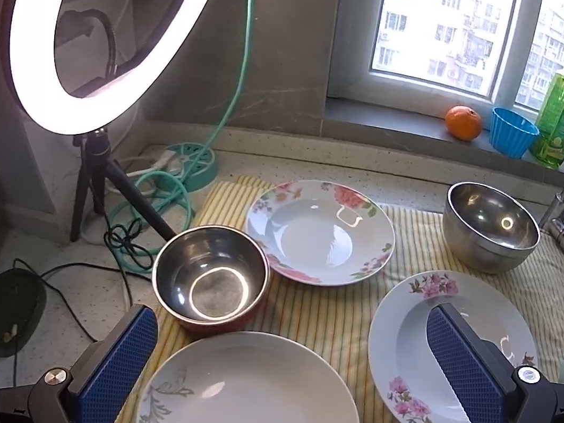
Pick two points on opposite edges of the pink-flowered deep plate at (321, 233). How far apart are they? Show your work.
Physical size ≈ 17.7 cm
Opposite edges: (245, 225), (394, 241)
Size in the image = √((394 − 245)² + (241 − 225)²) = 150 px
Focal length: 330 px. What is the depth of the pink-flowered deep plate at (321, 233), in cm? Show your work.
Distance = focal length × physical size ÷ size in the image = 330 × 17.7 ÷ 150 = 38.9 cm
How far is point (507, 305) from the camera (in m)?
0.312
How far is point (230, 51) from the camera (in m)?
0.501
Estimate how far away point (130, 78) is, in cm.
28.1
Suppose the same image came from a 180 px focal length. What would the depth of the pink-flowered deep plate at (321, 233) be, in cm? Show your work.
Distance = focal length × physical size ÷ size in the image = 180 × 17.7 ÷ 150 = 21.2 cm
